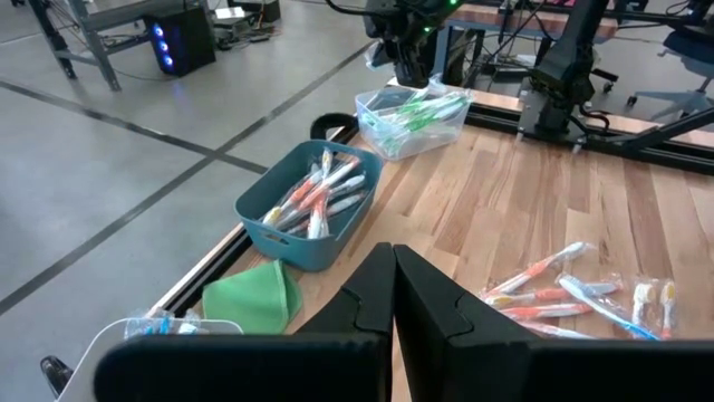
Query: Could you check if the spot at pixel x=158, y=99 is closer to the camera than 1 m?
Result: no
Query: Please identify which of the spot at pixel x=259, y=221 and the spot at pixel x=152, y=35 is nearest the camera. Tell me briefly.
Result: Closer: the spot at pixel x=259, y=221
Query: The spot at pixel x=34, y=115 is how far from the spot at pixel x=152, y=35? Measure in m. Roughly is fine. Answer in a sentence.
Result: I get 1.1 m.
